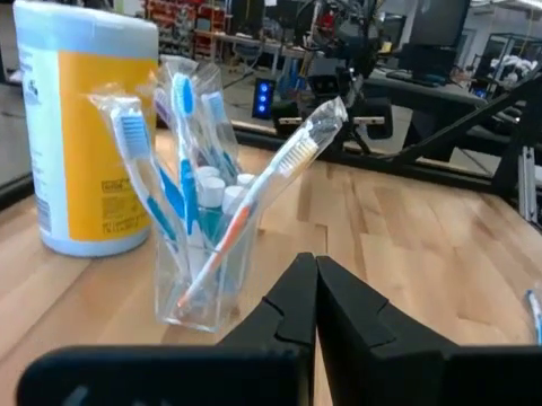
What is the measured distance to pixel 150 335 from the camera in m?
0.251

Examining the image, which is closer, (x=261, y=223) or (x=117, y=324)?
(x=117, y=324)

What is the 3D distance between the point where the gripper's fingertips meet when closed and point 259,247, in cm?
24.4

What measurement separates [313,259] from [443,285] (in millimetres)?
301

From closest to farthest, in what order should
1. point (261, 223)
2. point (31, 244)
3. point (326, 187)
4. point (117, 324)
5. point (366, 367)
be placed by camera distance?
point (366, 367), point (117, 324), point (31, 244), point (261, 223), point (326, 187)

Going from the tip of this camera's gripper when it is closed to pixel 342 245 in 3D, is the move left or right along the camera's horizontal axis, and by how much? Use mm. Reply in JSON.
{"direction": "right", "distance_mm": 61}

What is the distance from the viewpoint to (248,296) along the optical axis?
29.7 cm

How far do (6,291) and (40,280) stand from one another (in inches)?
0.83

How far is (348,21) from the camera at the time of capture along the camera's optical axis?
0.488 m

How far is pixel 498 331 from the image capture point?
313 millimetres

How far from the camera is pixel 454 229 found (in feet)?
1.460

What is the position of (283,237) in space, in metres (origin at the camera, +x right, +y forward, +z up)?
(0.013, 0.369, -0.035)

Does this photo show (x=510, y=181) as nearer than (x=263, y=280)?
No

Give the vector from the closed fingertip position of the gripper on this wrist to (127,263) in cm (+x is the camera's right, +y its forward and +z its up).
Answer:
(-13.0, 19.1, -2.9)

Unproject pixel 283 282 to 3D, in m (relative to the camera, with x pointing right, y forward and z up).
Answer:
(0.003, 0.085, -0.019)

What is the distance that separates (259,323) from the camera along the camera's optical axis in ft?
0.215

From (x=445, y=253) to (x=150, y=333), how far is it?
31.4 cm

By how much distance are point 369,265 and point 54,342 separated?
0.267m

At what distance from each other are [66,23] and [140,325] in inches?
8.44

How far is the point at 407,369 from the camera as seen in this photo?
0.150ft

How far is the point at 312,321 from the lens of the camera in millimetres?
66

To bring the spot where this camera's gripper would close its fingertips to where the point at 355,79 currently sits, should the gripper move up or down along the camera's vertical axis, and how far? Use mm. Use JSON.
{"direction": "up", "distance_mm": 194}

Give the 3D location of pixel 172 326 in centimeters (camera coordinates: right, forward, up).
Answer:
(-7.0, 26.1, -8.8)

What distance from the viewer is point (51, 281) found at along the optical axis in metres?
0.273

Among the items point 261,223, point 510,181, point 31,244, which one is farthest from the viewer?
point 510,181

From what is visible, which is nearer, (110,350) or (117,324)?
(110,350)
